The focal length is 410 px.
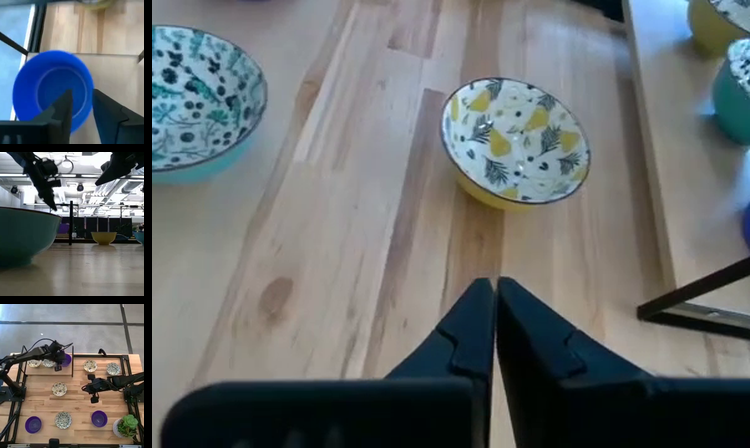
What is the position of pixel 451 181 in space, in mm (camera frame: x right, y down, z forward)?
(1, -36, 344)

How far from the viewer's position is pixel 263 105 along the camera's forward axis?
0.886 ft

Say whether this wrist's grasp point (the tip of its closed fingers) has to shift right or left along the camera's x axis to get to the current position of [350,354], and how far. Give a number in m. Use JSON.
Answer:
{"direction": "left", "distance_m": 0.078}

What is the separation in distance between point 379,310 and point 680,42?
422 mm

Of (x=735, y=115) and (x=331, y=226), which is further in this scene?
(x=735, y=115)

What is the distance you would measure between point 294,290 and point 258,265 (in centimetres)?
3.0

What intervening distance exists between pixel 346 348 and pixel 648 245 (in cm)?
26.6

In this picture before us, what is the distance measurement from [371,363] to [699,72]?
42.5cm

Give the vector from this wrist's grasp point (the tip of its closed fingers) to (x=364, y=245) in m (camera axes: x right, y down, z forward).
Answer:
(-0.076, -0.003, 0.192)

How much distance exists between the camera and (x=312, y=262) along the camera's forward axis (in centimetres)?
28.7

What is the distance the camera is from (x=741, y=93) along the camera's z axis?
33.1 centimetres

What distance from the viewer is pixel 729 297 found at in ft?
0.97

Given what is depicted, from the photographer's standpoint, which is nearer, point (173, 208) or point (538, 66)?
point (173, 208)

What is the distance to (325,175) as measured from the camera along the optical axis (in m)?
0.32

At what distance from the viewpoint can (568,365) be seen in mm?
61

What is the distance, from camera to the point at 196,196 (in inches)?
11.41

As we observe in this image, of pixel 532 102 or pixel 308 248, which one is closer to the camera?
pixel 308 248

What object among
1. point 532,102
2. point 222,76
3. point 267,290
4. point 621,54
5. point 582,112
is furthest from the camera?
point 621,54

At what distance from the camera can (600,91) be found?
1.441 ft

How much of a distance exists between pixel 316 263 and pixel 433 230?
0.09 meters

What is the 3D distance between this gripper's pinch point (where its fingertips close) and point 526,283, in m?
0.21

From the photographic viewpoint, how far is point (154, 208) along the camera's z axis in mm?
279

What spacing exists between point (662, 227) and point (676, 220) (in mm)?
13

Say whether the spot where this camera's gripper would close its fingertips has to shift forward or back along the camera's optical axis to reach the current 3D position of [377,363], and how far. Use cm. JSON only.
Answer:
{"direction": "forward", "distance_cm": 15.7}

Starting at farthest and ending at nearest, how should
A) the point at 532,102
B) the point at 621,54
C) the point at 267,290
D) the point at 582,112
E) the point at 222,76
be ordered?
the point at 621,54, the point at 582,112, the point at 532,102, the point at 222,76, the point at 267,290

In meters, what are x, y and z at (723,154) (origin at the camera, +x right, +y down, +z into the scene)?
(0.250, -0.063, 0.368)

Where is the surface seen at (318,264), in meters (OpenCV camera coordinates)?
(-0.092, 0.028, 0.287)
